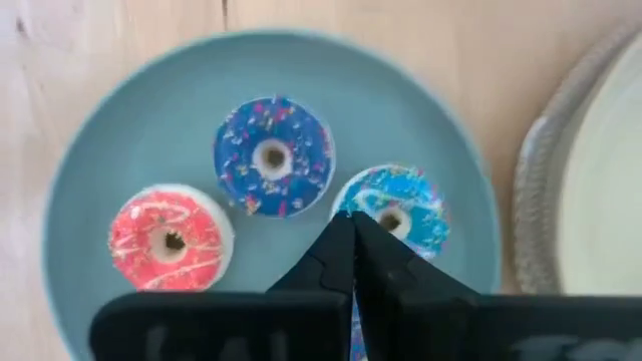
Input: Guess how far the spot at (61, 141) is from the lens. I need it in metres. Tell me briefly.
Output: The spot at (61, 141) lies at roughly 0.140 metres from the camera.
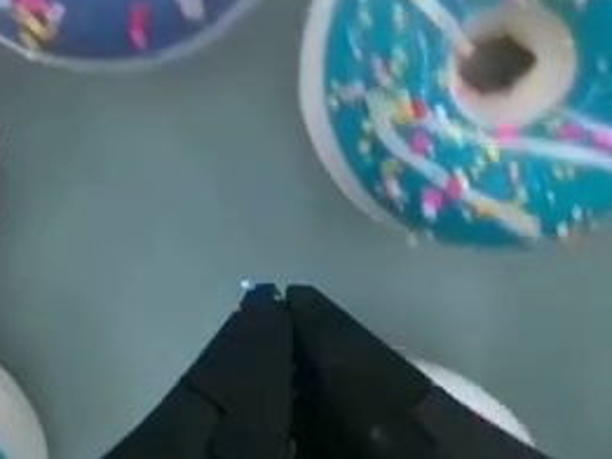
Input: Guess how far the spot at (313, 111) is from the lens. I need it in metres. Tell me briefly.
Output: The spot at (313, 111) lies at roughly 0.093 metres from the camera.
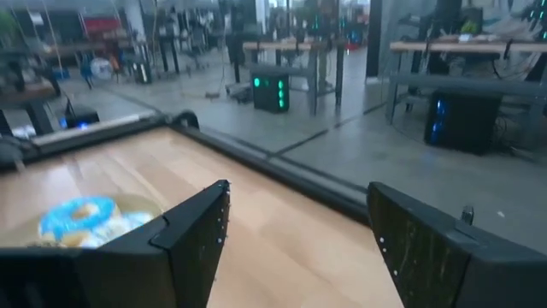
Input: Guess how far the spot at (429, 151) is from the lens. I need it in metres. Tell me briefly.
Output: The spot at (429, 151) lies at roughly 2.374 metres from the camera.
